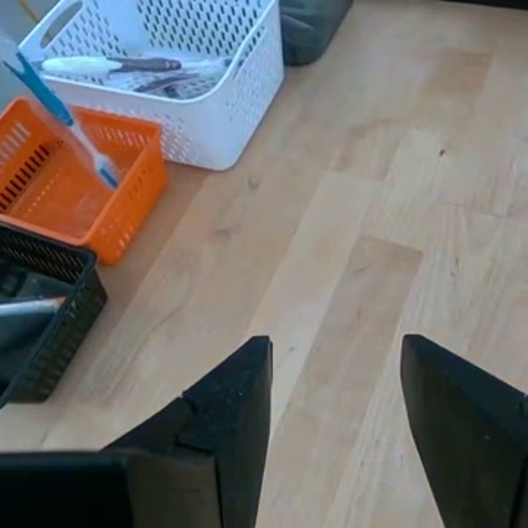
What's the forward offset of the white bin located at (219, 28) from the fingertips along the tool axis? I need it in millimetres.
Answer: Roughly 386 mm
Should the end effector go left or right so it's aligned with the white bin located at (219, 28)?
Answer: Left
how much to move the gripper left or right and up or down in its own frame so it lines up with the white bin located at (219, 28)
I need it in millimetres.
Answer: Left 76 mm, then up 115 mm
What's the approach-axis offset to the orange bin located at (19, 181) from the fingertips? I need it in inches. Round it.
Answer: Roughly 12 in
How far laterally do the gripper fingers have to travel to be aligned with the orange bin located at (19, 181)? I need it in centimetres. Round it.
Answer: Left 25 cm
